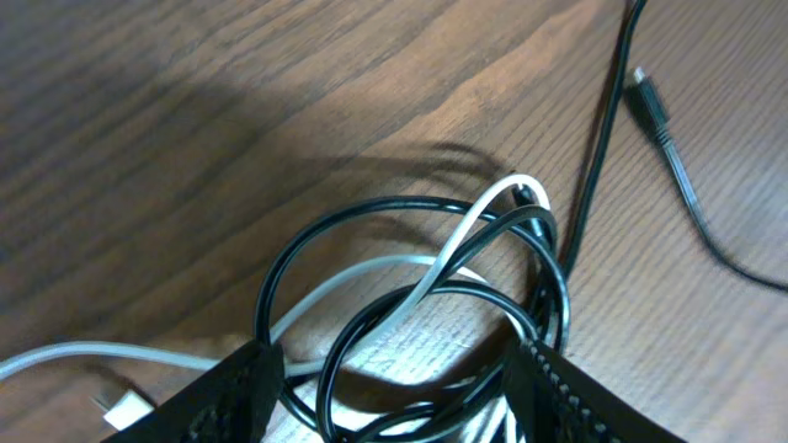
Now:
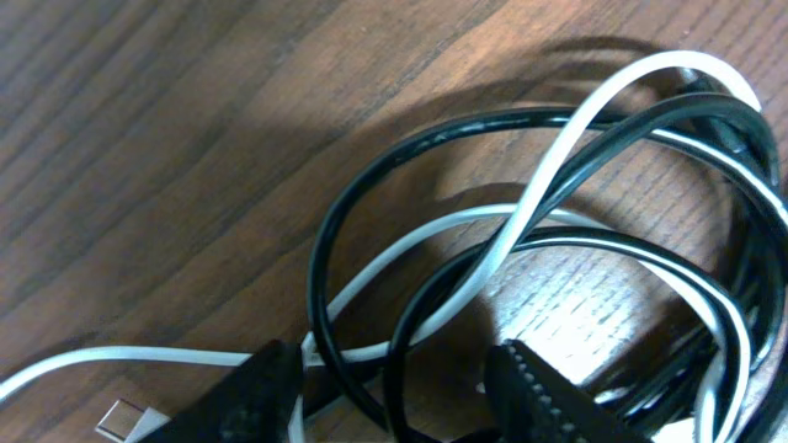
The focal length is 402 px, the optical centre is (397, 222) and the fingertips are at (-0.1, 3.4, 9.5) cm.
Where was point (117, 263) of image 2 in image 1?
[99, 282]
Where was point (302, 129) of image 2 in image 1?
[260, 194]
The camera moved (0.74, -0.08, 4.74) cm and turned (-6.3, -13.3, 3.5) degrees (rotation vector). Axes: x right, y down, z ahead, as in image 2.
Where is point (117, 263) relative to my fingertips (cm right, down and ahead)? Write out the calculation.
In image 1: (99, 282)
Lens distortion: small
Without the rotation = (99, 282) rotated by (6.3, 13.3, -3.5) degrees = (229, 246)
Disparity in x = 229 - 117 = 112 px
Pixels from centre = 229 - 397 = -168 px
Depth = (focal length × move right - pixels from centre × move ahead) / disparity = (402 × 0.74 - (-168) × 4.74) / 112 = (297.48 - (-796.32)) / 112 = 1093.8 / 112 = 9.8 cm
Right of the camera = (x - centre x) × depth / focal length = (117 - 397) × 9.8 / 402 = -6.8 cm
Down from the camera = (y - centre y) × depth / focal length = (263 - 222) × 9.8 / 402 = 1.0 cm
From the fingertips = (right, down, depth) - fingertips = (-6.8, 1.0, 9.8) - (-0.1, 3.4, 9.5) = (-6.7, -2.4, 0.3) cm
Between the fingers? no
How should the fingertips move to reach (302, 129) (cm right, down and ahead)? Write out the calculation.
In image 1: (260, 194)
Lens distortion: small
Without the rotation = (260, 194) rotated by (6.3, 13.3, -3.5) degrees = (354, 157)
Disparity in x = 354 - 302 = 52 px
Pixels from centre = 354 - 397 = -43 px
Depth = (focal length × move right - pixels from centre × move ahead) / disparity = (402 × 0.74 - (-43) × 4.74) / 52 = (297.48 - (-203.82)) / 52 = 501.3 / 52 = 9.6 cm
Right of the camera = (x - centre x) × depth / focal length = (302 - 397) × 9.6 / 402 = -2.3 cm
Down from the camera = (y - centre y) × depth / focal length = (129 - 222) × 9.6 / 402 = -2.2 cm
From the fingertips = (right, down, depth) - fingertips = (-2.3, -2.2, 9.6) - (-0.1, 3.4, 9.5) = (-2.2, -5.6, 0.1) cm
Between the fingers? no
